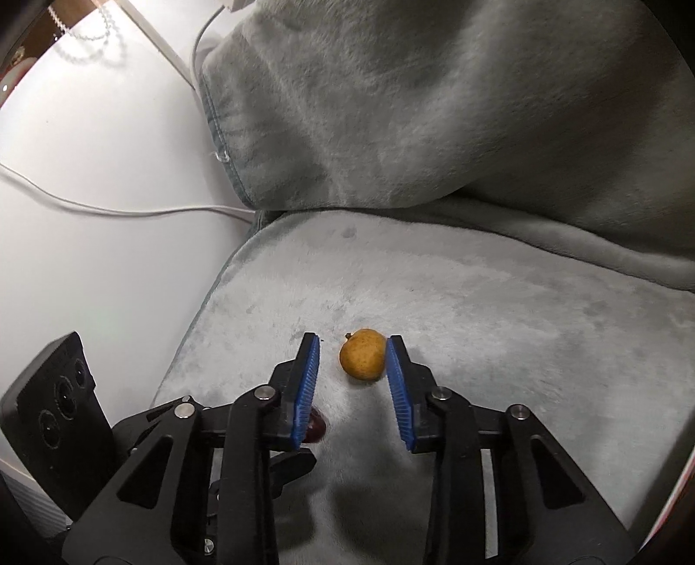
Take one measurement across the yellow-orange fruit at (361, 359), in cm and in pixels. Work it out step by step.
Real size ≈ 2.9 cm
Endpoints: (361, 381), (363, 328)
Size in pixels = √((363 − 361)² + (381 − 328)²) = 53 px
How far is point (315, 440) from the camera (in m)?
0.136
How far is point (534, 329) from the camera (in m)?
0.112
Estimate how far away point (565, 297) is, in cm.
11.0
